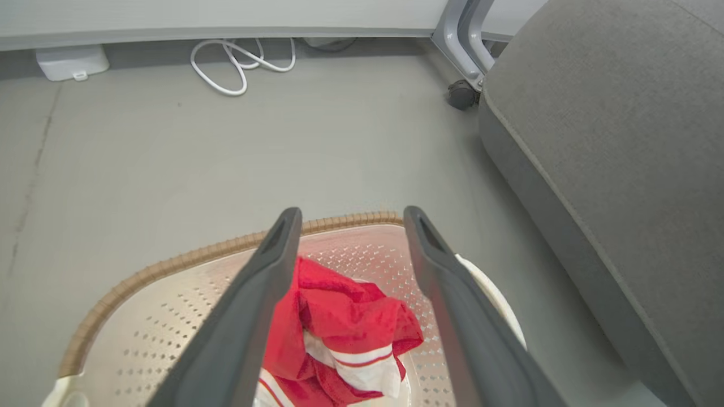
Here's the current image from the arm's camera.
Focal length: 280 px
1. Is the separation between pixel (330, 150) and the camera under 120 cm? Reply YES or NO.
YES.
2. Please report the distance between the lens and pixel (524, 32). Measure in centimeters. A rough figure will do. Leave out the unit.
40
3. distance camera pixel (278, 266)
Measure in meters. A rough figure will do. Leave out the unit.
0.08
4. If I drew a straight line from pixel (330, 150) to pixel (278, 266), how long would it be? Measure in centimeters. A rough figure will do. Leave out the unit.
41
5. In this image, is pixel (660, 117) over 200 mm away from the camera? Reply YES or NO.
YES.
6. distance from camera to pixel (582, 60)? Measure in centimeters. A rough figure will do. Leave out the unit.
32
